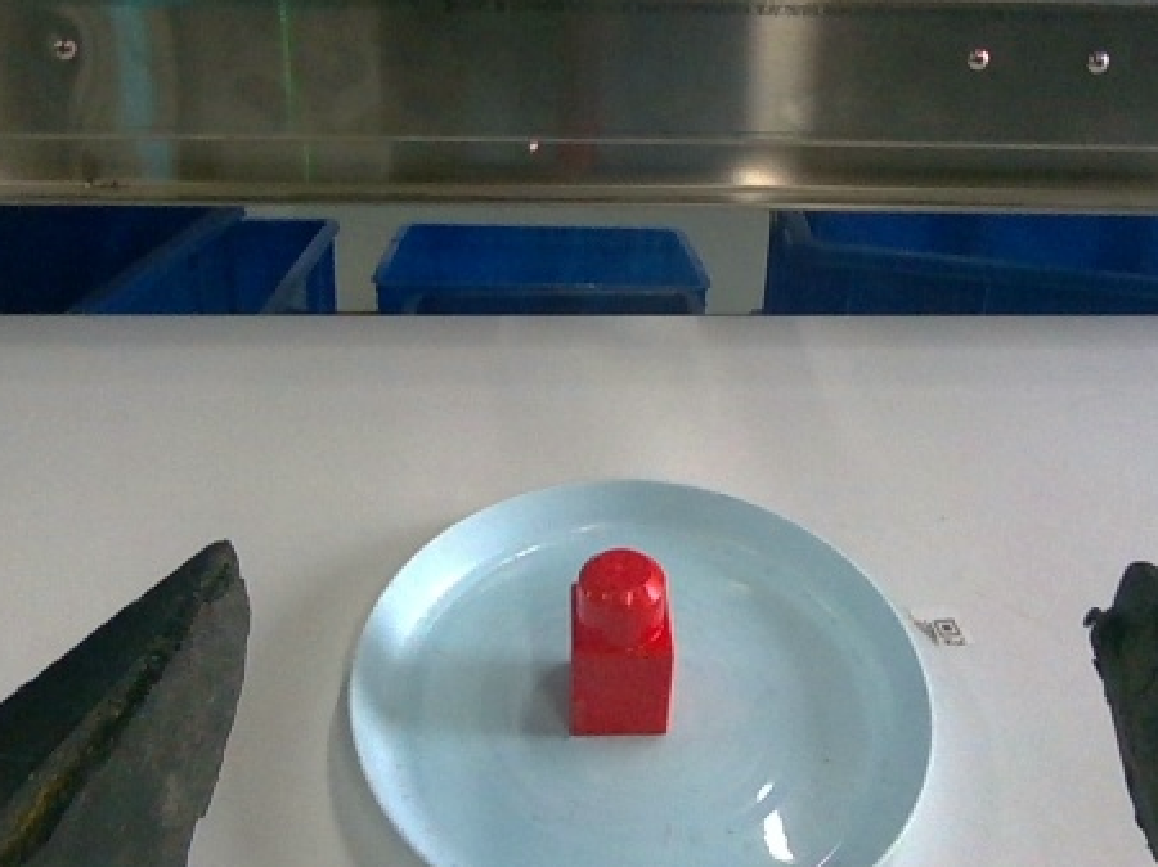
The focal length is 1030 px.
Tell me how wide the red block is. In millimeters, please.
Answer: 30
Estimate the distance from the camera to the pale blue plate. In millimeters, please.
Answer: 306
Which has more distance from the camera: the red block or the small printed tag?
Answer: small printed tag
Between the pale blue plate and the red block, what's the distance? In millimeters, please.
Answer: 75
